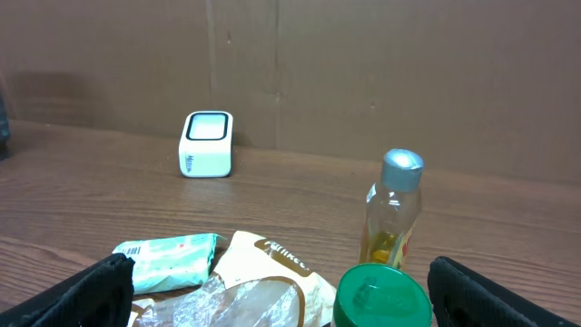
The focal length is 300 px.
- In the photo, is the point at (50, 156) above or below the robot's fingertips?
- above
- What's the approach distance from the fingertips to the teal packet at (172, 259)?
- 16.8 centimetres
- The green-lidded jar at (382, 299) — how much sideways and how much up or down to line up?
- 6.6 centimetres to the right and 10.2 centimetres down
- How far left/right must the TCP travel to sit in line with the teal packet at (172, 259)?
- 12.3 centimetres to the left
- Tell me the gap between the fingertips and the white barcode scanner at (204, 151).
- 43.7 centimetres
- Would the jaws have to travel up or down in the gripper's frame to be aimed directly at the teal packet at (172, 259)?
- down
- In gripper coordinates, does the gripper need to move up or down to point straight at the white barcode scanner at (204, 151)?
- down
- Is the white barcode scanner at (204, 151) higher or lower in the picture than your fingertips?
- higher
